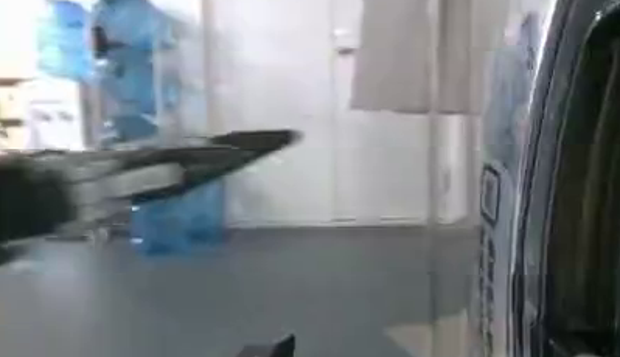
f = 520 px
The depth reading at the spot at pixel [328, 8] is 3.43 metres.
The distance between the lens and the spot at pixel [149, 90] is 3.27 metres.
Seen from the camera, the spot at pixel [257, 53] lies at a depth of 3.53 metres.
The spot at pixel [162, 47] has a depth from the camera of 3.45 metres.
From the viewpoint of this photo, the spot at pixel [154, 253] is 2.82 metres away.
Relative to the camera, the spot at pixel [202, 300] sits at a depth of 2.02 metres.
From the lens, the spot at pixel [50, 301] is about 2.05 metres away.
